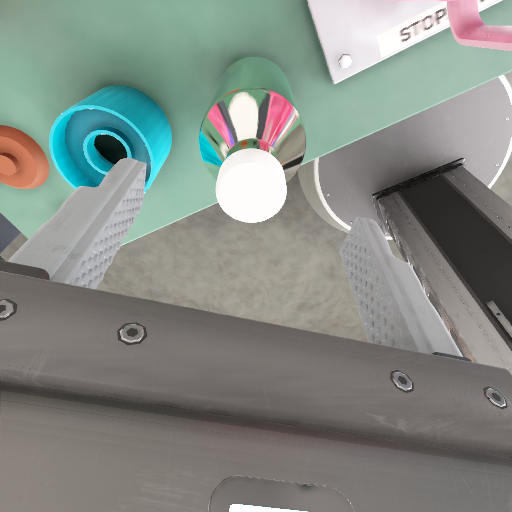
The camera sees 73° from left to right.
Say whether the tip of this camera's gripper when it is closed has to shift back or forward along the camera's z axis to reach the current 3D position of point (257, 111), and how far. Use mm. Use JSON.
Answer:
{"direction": "forward", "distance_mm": 40}

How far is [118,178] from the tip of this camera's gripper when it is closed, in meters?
0.055

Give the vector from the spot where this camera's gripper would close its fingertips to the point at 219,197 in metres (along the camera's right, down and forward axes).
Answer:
(-0.015, -0.008, 0.015)

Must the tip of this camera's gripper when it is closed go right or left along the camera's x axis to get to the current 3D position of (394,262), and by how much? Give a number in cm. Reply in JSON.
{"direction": "right", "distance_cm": 5.3}

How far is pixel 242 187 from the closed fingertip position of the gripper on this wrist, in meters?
0.017

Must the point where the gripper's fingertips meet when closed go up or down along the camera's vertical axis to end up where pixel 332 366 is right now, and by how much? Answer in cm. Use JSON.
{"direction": "down", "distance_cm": 4.1}

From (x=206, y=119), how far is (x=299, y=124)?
0.181 feet

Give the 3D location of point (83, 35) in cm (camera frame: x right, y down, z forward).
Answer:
(-15.4, -19.6, 30.8)

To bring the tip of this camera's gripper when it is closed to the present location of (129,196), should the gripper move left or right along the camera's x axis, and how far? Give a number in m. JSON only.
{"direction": "left", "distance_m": 0.042}

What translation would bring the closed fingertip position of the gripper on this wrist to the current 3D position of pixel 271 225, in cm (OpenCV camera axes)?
(5.9, -9.2, 111.7)

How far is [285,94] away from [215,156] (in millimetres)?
60

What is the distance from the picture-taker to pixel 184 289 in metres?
1.457

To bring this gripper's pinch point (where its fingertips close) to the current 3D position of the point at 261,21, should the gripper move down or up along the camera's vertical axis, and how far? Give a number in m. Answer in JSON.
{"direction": "up", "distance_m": 0.184}

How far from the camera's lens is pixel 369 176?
0.882m

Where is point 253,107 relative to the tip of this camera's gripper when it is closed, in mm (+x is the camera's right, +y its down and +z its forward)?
(1, -62, 41)

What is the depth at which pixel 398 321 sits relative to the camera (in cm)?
10.5

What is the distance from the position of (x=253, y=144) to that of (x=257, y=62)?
0.136 meters

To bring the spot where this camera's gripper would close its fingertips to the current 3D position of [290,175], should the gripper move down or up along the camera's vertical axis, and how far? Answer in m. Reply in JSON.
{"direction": "up", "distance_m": 0.031}

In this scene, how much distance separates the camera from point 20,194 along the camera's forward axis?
40.2 cm

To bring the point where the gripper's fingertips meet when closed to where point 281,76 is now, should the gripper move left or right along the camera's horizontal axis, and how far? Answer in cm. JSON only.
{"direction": "right", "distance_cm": 2.2}
